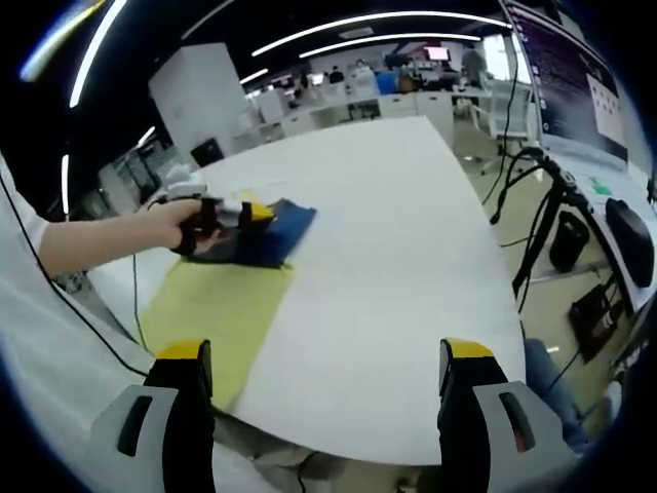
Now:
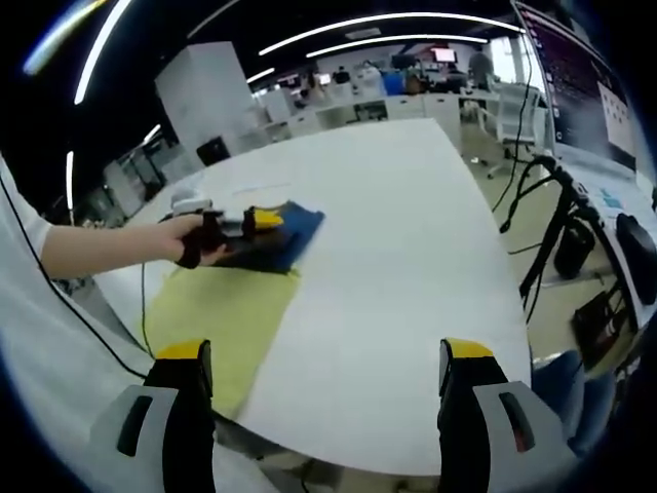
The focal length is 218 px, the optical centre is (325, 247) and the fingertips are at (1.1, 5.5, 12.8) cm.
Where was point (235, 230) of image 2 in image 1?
[232, 220]
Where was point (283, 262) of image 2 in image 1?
[277, 256]
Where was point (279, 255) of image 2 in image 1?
[273, 250]
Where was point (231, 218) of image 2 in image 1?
[229, 207]
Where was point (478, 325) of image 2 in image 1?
[472, 320]
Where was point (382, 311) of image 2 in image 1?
[375, 304]
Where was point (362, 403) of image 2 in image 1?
[358, 396]
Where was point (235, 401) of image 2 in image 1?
[231, 394]
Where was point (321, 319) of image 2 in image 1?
[315, 312]
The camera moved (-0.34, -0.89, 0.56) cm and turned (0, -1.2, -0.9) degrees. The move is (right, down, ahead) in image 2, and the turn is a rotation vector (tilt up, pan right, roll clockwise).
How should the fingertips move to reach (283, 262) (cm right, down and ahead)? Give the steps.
In image 1: (277, 256)
Lens distortion: small
Corrected for the turn = (277, 256) rotated by (0, 1.2, 0.9) degrees = (282, 255)
Shift in y = 255 - 262 = -7 px, too small to triangulate
Depth by eye ≈ 35.4 cm
Right of the camera = (x - centre x) × depth / focal length = (283 - 325) × 35.4 / 218 = -6.8 cm
Down from the camera = (y - centre y) × depth / focal length = (262 - 247) × 35.4 / 218 = 2.4 cm
From the fingertips = (right, down, depth) - fingertips = (-6.8, 2.4, 35.4) - (1.1, 5.5, 12.8) = (-7.9, -3.1, 22.6) cm
Is that point where the fingertips would close? no
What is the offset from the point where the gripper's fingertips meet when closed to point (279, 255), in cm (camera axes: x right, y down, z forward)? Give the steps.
In image 1: (273, 250)
Lens distortion: small
Corrected for the turn = (273, 250) rotated by (0, 1.2, 0.9) degrees = (278, 249)
Shift in y = 249 - 255 = -6 px, too small to triangulate
Depth by eye ≈ 37.2 cm
Right of the camera = (x - centre x) × depth / focal length = (279 - 325) × 37.2 / 218 = -7.8 cm
Down from the camera = (y - centre y) × depth / focal length = (255 - 247) × 37.2 / 218 = 1.4 cm
From the fingertips = (right, down, depth) - fingertips = (-7.8, 1.4, 37.2) - (1.1, 5.5, 12.8) = (-8.9, -4.1, 24.4) cm
Is that point where the fingertips would close? no
